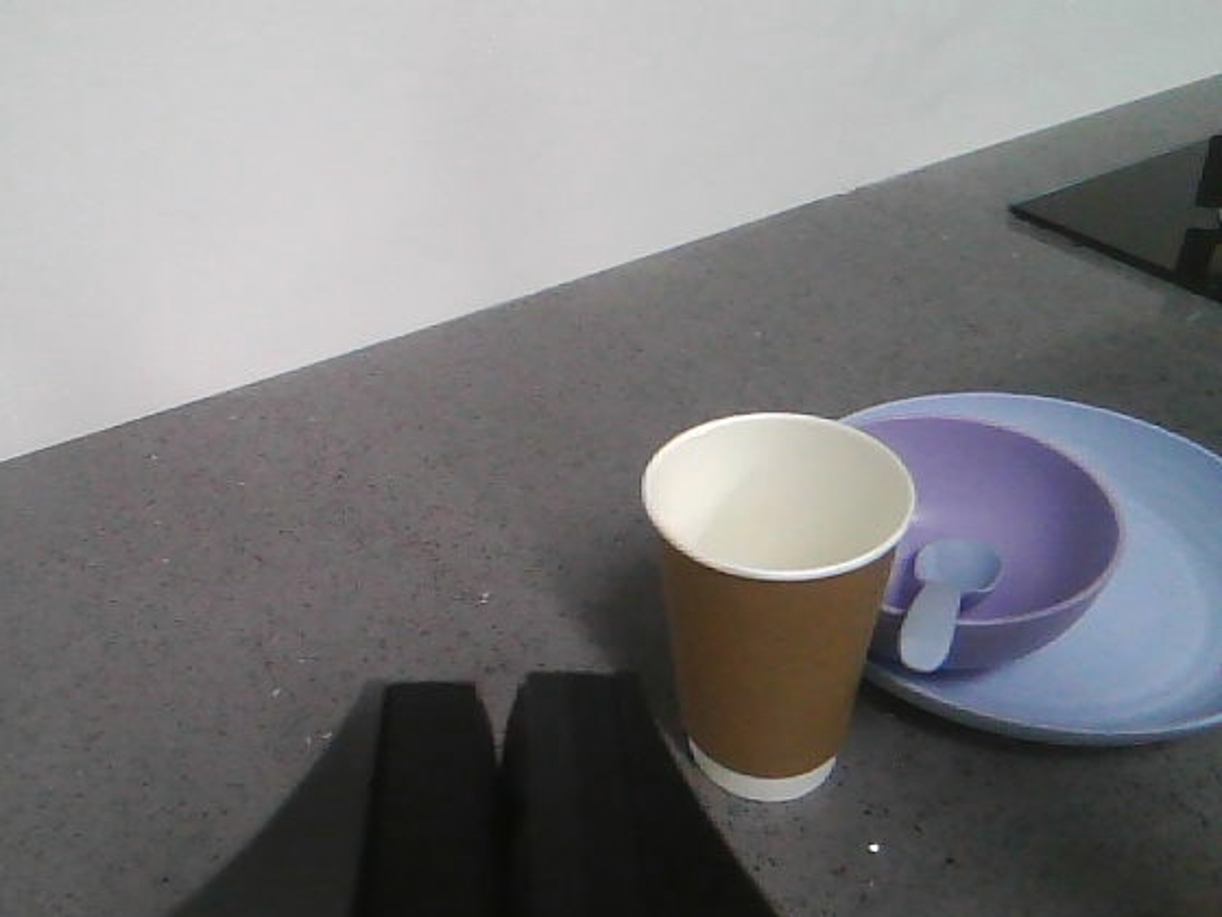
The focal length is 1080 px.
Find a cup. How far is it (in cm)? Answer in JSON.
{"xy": [777, 511], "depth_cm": 40.8}
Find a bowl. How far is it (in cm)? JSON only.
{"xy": [996, 485], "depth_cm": 49.5}
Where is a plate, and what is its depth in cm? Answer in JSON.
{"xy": [1131, 675], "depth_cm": 43.6}
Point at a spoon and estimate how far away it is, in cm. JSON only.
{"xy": [932, 612], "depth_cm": 39.0}
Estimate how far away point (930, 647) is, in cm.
37.7
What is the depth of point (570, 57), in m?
0.700
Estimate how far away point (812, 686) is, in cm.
37.4
